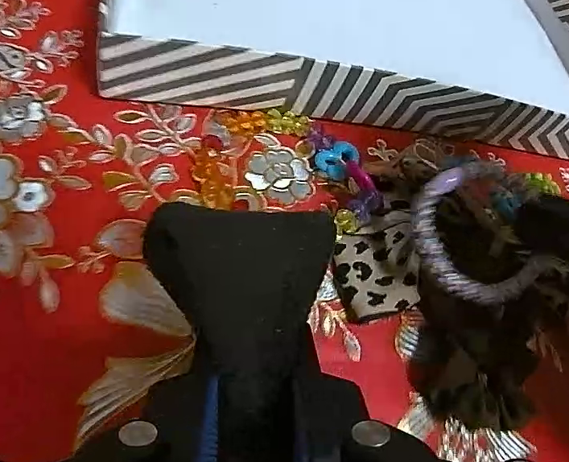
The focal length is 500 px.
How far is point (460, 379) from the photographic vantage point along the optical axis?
171 millimetres

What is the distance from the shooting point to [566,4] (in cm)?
32.0

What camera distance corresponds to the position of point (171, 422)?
8.5 centimetres

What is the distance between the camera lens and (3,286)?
0.148 metres

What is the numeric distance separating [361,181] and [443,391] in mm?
88

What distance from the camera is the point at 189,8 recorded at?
230 mm

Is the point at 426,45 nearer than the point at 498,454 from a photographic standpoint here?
No

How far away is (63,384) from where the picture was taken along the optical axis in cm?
14.1

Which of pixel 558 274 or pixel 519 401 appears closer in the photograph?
pixel 519 401

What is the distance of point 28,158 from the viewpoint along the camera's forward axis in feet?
0.562

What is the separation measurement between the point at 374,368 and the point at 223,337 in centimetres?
8.1

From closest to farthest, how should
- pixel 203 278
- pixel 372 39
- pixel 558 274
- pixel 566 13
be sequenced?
pixel 203 278 < pixel 558 274 < pixel 372 39 < pixel 566 13

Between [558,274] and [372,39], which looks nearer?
[558,274]

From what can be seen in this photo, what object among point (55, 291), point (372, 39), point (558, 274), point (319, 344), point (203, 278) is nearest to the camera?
point (203, 278)

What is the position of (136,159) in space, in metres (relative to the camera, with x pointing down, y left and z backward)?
(-0.028, 0.057, -0.185)

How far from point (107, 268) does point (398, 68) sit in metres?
0.184

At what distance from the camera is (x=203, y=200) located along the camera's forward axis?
186mm

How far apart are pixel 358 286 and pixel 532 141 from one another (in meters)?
0.145

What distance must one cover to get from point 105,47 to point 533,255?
0.188 meters

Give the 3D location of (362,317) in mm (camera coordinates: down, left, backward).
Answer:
(31, -28, -177)

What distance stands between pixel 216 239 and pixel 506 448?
0.147m

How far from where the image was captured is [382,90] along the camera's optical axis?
0.654 feet

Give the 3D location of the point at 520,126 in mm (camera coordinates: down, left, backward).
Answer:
(-52, -122, -232)
